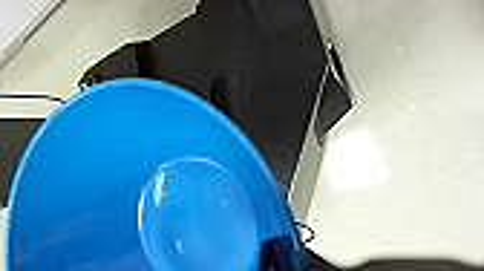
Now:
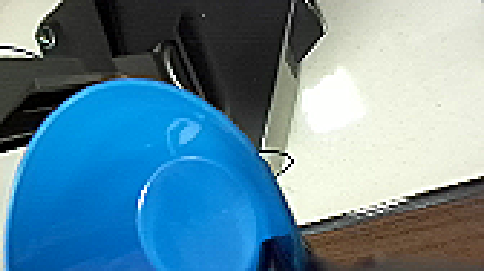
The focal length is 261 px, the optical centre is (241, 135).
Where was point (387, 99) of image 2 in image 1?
[417, 175]
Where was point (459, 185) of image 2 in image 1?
out of view
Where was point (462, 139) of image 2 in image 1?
out of view
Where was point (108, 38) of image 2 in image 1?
hidden
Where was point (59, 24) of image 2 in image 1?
[101, 74]
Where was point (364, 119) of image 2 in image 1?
[392, 194]
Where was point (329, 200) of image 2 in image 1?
out of view
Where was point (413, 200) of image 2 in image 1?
out of view
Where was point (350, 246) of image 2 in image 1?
out of view
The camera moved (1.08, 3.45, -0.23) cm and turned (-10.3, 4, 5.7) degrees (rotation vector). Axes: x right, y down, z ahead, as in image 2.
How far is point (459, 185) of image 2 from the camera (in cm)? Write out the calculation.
In image 1: out of view, so can't triangulate
Estimated depth: about 67.6 cm
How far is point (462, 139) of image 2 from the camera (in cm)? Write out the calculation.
In image 1: out of view, so can't triangulate
Estimated depth: about 65.5 cm
